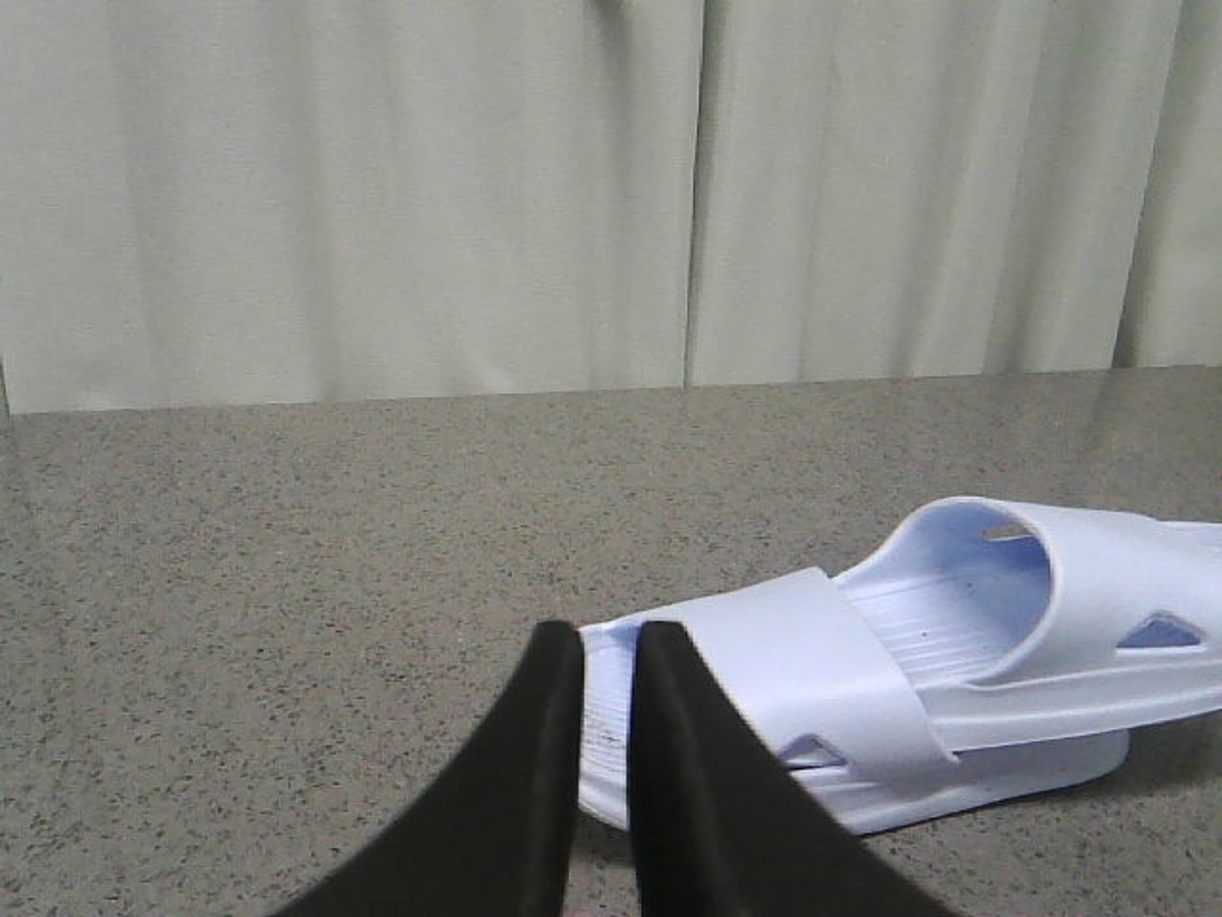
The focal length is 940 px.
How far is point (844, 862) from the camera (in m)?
0.069
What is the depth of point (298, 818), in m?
0.311
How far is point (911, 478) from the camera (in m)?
0.582
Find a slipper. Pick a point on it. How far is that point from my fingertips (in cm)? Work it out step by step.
Where the fingertips would meet: at (608, 688), depth ≈ 11.6 cm
Slipper: at (969, 669), depth ≈ 31.8 cm
Forward = object depth − fingertip depth = 31.8 − 11.6 = 20.2 cm
Right of the fingertips ≈ 12.0 cm
Down from the fingertips ≈ 5.0 cm
Straight-line distance = √(forward² + right² + down²) = √(20.2² + 12.0² + 5.0²) = 24.0 cm
